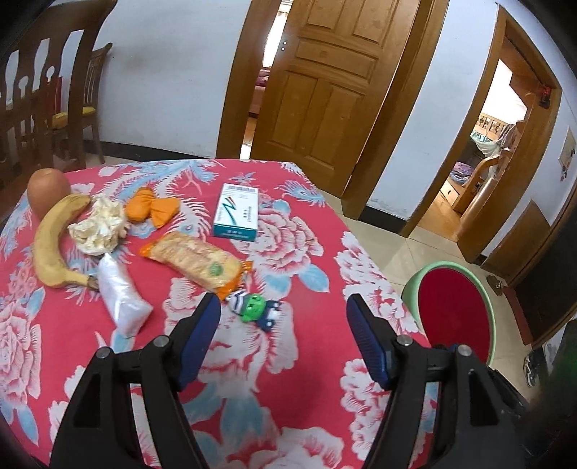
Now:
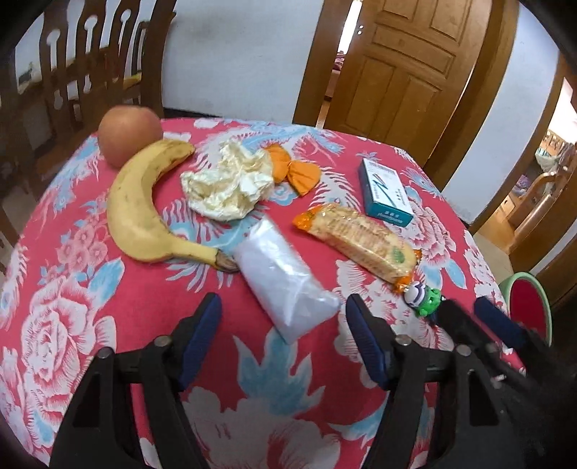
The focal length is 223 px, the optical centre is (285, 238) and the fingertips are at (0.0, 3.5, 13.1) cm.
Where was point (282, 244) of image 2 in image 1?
[115, 269]
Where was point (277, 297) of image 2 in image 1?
[110, 305]
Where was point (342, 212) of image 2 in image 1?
[179, 238]
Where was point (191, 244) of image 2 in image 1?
[75, 274]
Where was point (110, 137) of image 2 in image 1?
[34, 196]
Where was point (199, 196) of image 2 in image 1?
[83, 239]
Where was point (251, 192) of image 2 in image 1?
[105, 234]
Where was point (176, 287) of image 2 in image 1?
[70, 303]
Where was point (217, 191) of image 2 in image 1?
[91, 235]
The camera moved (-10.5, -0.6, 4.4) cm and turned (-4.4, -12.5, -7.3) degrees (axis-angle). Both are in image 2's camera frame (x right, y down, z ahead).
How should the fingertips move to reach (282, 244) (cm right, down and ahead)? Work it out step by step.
In image 1: (115, 269)
Lens distortion: too large to triangulate
Depth by eye ~ 12.0 cm
Right of the camera = (x - centre x) * depth / focal length = (282 - 285) * 12.0 / 223 = -0.2 cm
Down from the camera = (y - centre y) * depth / focal length = (244 - 238) * 12.0 / 223 = 0.3 cm
From the fingertips = (right, down, depth) - fingertips = (-0.2, 0.3, 12.0) - (0.0, 3.5, 13.1) = (-0.2, -3.2, -1.1) cm
If I closed now, would that point be between the fingertips? no
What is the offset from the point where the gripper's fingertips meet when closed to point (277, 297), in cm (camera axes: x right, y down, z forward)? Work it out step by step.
In image 1: (110, 305)
Lens distortion: too large to triangulate
Depth by eye ~ 11.3 cm
Right of the camera = (x - centre x) * depth / focal length = (277 - 285) * 11.3 / 223 = -0.4 cm
Down from the camera = (y - centre y) * depth / focal length = (297 - 238) * 11.3 / 223 = 3.0 cm
From the fingertips = (right, down, depth) - fingertips = (-0.4, 3.0, 11.3) - (0.0, 3.5, 13.1) = (-0.4, -0.5, -1.8) cm
If I closed now, would that point be between the fingertips? yes
